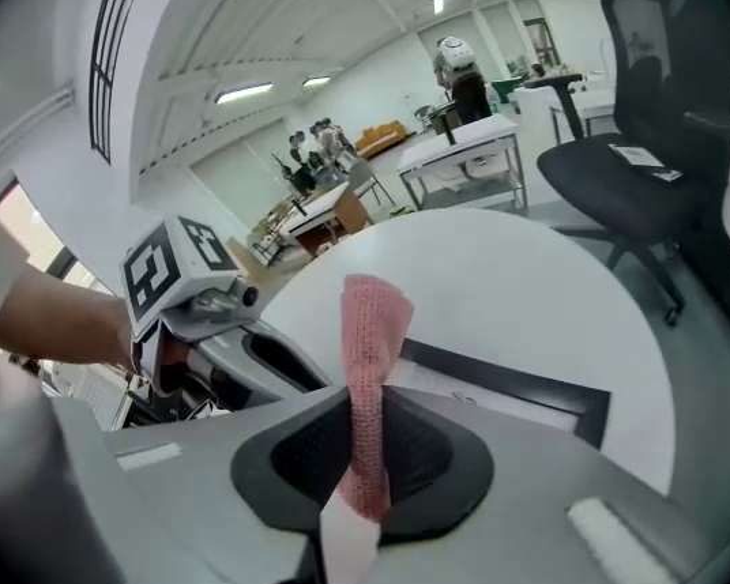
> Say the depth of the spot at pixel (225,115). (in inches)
108.4 in
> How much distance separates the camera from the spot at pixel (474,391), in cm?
11.1 cm
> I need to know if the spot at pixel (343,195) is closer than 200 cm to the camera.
Yes
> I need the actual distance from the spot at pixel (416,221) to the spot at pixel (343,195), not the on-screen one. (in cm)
152.1 cm
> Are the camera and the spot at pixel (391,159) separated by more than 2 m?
Yes
